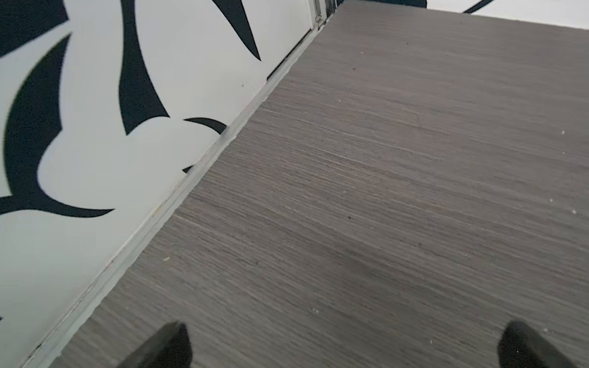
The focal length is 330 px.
The estimated depth of pixel column 438, row 265 from the camera is 20.8 centimeters.
In camera coordinates, pixel column 349, row 91 has a depth of 32.6 centimeters.
Relative to the camera, pixel column 353, row 48 sits at a depth of 36.6 centimeters.
Of pixel column 170, row 177 and pixel column 160, row 292, the lower depth value goes to pixel column 160, row 292.
From the lens, pixel column 405, row 338 is about 19.1 centimeters away.
Pixel column 479, row 117 has a depth from the camera of 26.9 centimeters.
